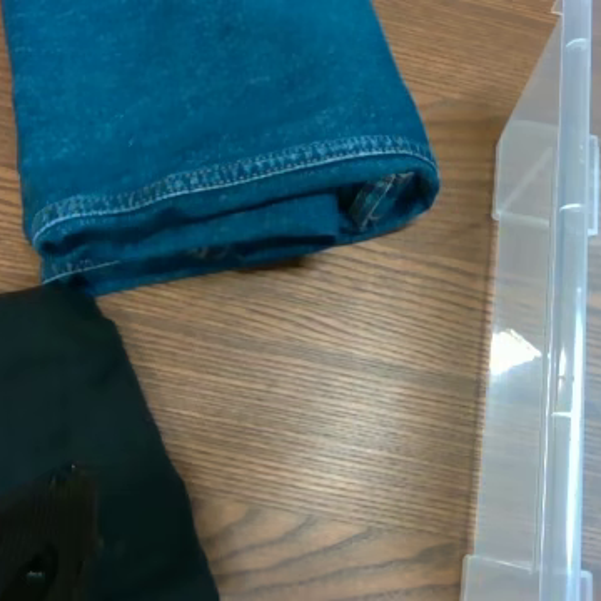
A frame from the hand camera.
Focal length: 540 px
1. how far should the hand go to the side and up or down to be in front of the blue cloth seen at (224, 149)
Left 6.3 cm and up 2.3 cm
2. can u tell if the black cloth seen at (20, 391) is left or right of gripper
Left
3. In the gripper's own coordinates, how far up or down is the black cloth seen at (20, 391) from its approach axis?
Down 7.8 cm
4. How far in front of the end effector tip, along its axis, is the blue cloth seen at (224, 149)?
About 19.9 cm
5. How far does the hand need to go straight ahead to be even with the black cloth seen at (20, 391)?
About 13.9 cm
